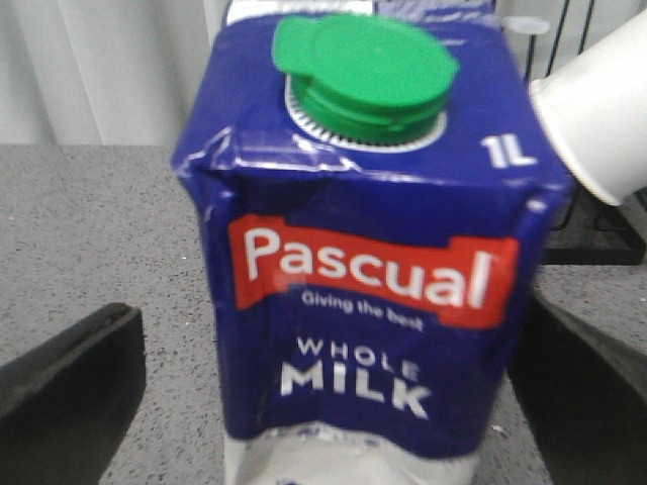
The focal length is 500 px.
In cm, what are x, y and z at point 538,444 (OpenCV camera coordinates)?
(4.6, 4.8, 10.8)

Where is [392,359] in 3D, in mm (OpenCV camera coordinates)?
(15, 30, 111)

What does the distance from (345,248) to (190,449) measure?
19.6cm

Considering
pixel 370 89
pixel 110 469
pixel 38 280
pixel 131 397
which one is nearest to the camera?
pixel 370 89

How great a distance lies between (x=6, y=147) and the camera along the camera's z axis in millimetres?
492

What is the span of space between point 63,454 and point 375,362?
63 mm

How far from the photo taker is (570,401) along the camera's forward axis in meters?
0.094

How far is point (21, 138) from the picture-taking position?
49.6cm

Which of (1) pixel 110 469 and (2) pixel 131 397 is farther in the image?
(1) pixel 110 469

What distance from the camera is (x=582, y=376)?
90mm

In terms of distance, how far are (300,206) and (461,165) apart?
0.030 metres

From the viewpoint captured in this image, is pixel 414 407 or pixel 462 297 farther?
pixel 414 407

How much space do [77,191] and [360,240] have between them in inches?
15.71

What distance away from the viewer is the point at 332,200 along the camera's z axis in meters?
0.090

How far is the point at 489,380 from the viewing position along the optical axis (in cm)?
10.9

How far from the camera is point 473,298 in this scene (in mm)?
97

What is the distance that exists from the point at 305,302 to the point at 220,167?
35 millimetres

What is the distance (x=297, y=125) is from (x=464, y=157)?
0.031 m

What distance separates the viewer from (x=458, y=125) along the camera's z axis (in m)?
0.097

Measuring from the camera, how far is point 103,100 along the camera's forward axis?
0.470m

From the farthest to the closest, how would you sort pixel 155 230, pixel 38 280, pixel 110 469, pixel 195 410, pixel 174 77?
pixel 174 77 > pixel 155 230 > pixel 38 280 > pixel 195 410 > pixel 110 469

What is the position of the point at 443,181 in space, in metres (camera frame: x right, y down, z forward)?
(0.021, -0.007, 0.088)
